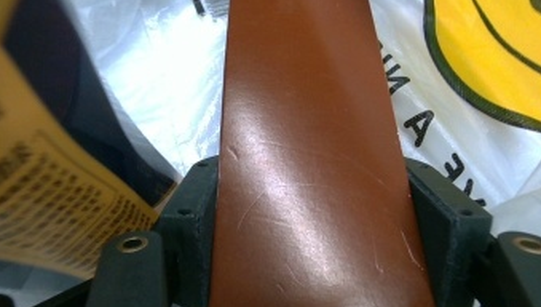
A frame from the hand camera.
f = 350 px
Is the distance from the camera to the spot at pixel (273, 259) smaller than the distance from the camera to the spot at pixel (327, 0)? Write 1 for yes and 0 for no.

1

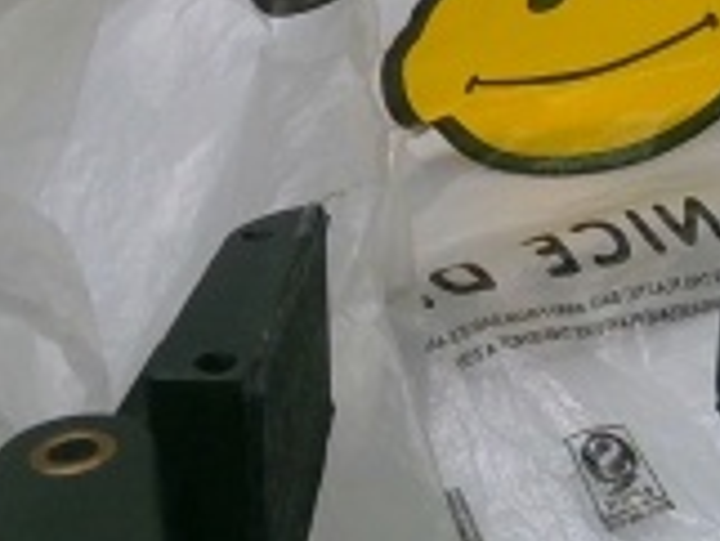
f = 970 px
Is the distance from the camera to the spot at pixel (140, 502) smaller than the distance from the camera to the spot at pixel (440, 480)? Write 1 for yes and 0 for no.

1

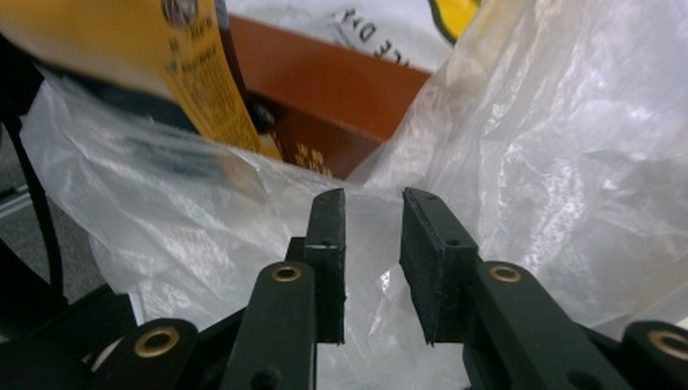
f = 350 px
Is the distance from the camera to the spot at pixel (495, 228) smaller than the distance from the camera to the spot at pixel (391, 43)? Write 1 for yes and 0 for no.

1

